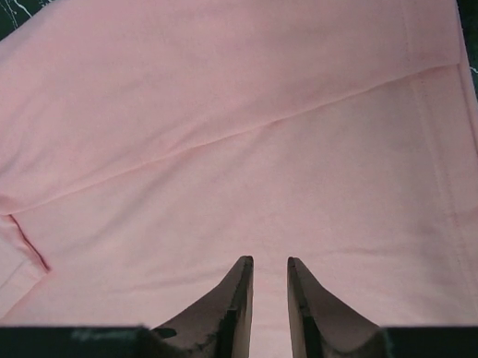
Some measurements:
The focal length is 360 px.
### Where does the pink cloth at x=165, y=135 sit laterally compared with the fingertips in mm? Answer in a sentence.
The left-right offset of the pink cloth at x=165, y=135 with respect to the end effector is 70 millimetres left.

### By how much should the gripper move forward to bring its tips level with the pink cloth at x=165, y=135 in mm? Answer in a sentence.
Looking down the gripper's axis, the fingertips are behind the pink cloth at x=165, y=135 by 118 millimetres.

